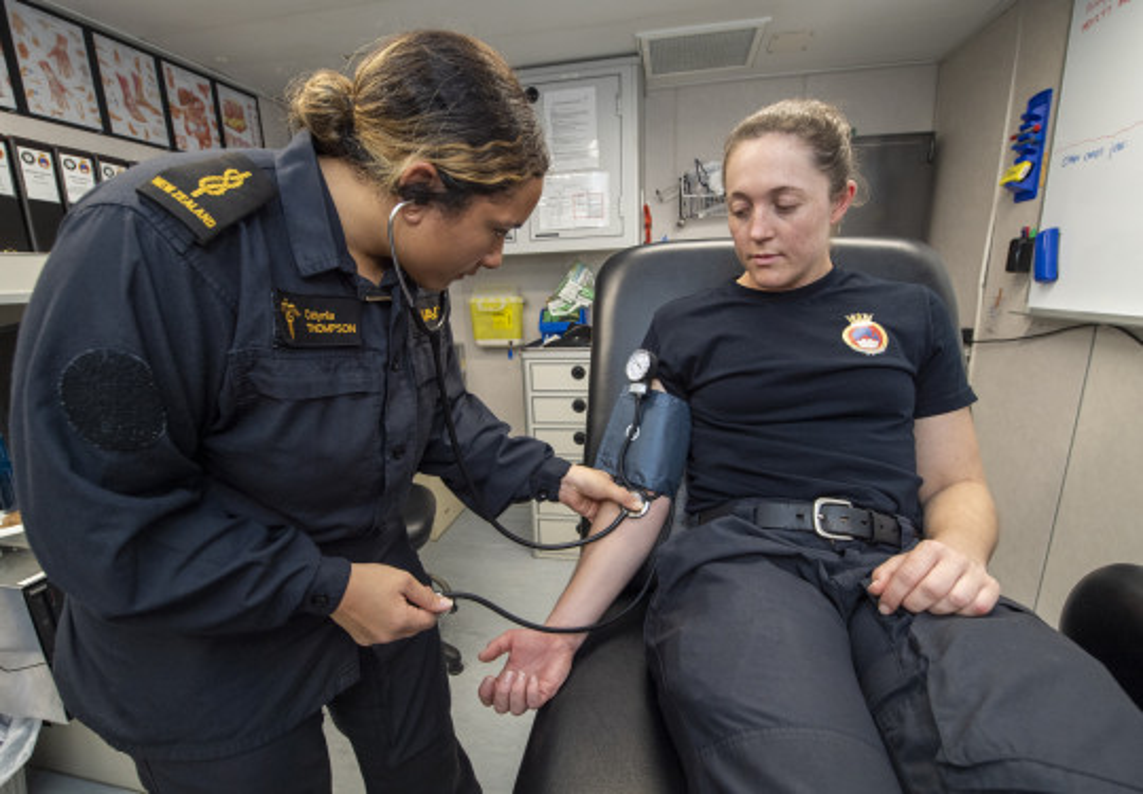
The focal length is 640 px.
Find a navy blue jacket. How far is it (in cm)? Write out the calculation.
Location: (225, 456)
Edge pixels: (195, 756), (255, 151)
Size in pixels = sqrt((255 - 195)^2 + (756 - 151)^2) = 608 px
Real size ≈ 56.5 cm
Distance = focal length * real size / size in pixels = 640 * 56.5 / 608 = 59.5 cm
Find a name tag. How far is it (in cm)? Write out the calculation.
Location: (316, 320)
Edge pixels: (274, 316), (358, 325)
Size in pixels = sqrt((358 - 274)^2 + (325 - 316)^2) = 84 px
Real size ≈ 8.3 cm
Distance = focal length * real size / size in pixels = 640 * 8.3 / 84 = 63.2 cm
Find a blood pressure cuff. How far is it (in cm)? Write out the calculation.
Location: (646, 443)
Edge pixels: (636, 488), (659, 392)
Size in pixels = sqrt((659 - 636)^2 + (488 - 392)^2) = 99 px
Real size ≈ 13.5 cm
Distance = focal length * real size / size in pixels = 640 * 13.5 / 99 = 87.3 cm
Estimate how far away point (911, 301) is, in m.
0.93
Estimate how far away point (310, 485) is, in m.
0.65
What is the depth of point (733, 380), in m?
0.91
